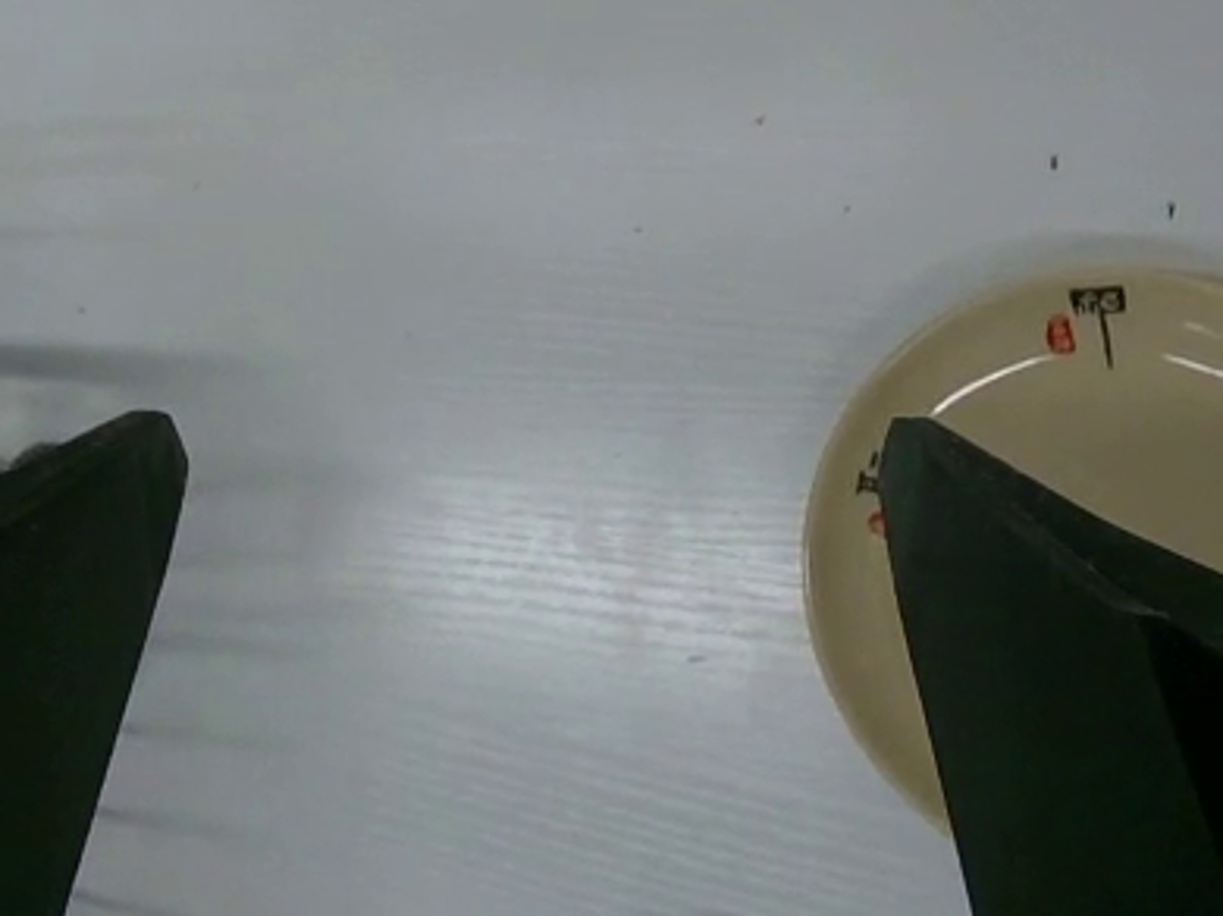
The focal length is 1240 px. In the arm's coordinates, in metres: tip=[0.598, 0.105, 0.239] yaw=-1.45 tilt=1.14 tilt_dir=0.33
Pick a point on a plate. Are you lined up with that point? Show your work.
Plate: at (1196, 412)
Spot straight below the gripper: (882, 515)
Offset right in the picture ≈ 0.080 m
Offset up in the picture ≈ 0.023 m
Picture right, in the arm's axes = (cos(yaw), sin(yaw)) = (cos(-1.45), sin(-1.45)) = (0.121, -0.993)
Picture up, in the arm's axes = (-sin(yaw), cos(yaw)) = (0.993, 0.121)
Move = offset right × picture right + offset up × picture up = 0.080 × (0.121, -0.993) + 0.023 × (0.993, 0.121) = (0.033, -0.077) m
Goal = tip + move = (0.598, 0.105) + (0.033, -0.077) = (0.631, 0.028) m
Distance to move = √(0.033² + (-0.077)²) = 0.084 m
Lined up (within 0.02 m)? 0.084 ≥ 0.02, so no
